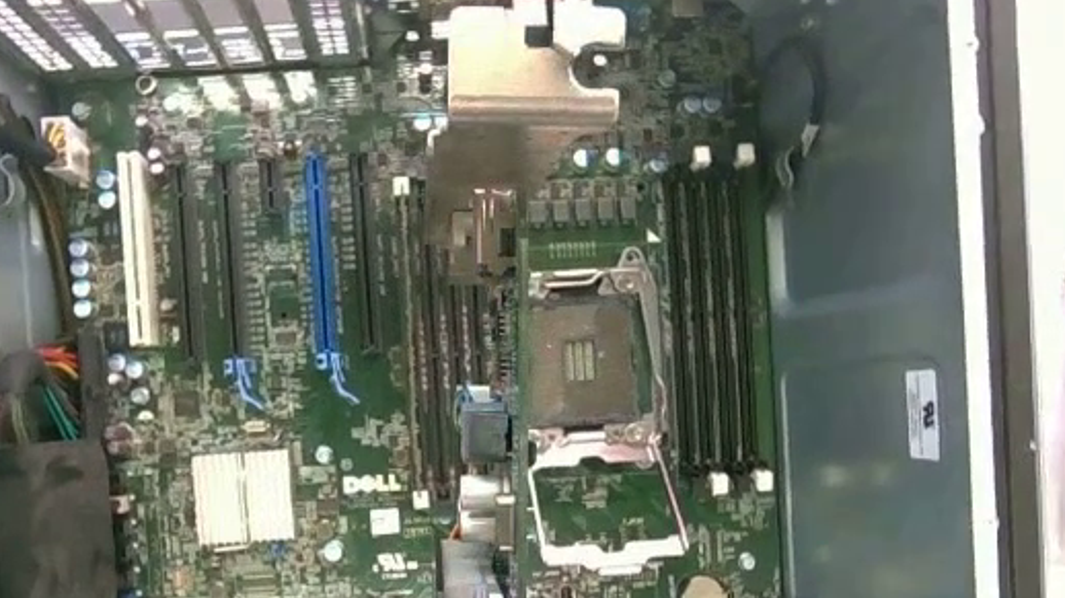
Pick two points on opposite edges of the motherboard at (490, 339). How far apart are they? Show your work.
Actual size ≈ 31.1 cm
Opposite edges: (83, 368), (764, 321)
Size in the image = √((764 - 83)² + (368 - 321)²) = 683 px
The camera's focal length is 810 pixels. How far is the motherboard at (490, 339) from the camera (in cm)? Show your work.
Depth = focal length × actual size / size in the image = 810 × 31.1 / 683 = 36.9 cm
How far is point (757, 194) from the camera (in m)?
0.375
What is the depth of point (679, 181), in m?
0.373
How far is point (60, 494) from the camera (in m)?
0.304
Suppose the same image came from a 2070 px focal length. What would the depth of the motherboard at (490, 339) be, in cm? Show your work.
Depth = focal length × actual size / size in the image = 2070 × 31.1 / 683 = 94.3 cm
